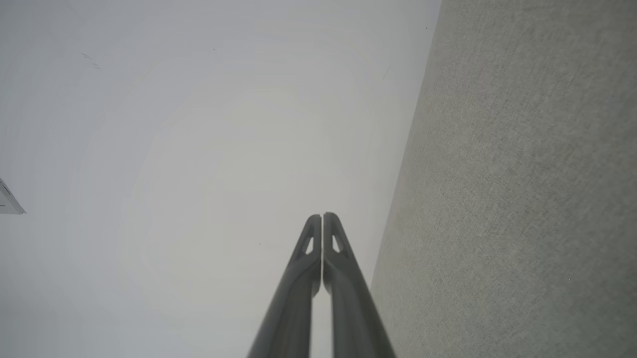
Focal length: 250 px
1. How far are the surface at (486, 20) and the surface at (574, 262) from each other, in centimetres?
19.4
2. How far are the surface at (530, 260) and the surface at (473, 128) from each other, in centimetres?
11.4
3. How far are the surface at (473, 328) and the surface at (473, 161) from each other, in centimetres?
14.2
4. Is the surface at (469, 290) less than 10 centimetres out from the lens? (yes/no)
no
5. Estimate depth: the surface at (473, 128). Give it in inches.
8.3
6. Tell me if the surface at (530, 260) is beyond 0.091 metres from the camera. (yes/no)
yes
